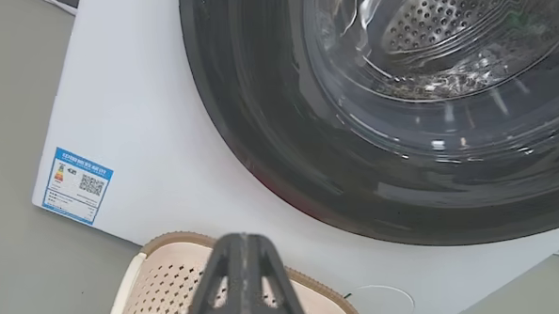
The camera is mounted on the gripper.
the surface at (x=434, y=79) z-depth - 49 centimetres
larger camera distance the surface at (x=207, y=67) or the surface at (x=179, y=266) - The surface at (x=179, y=266)
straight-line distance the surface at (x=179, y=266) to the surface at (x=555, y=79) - 45 centimetres
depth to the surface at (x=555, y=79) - 47 centimetres
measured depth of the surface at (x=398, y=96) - 49 centimetres
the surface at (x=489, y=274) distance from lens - 62 centimetres
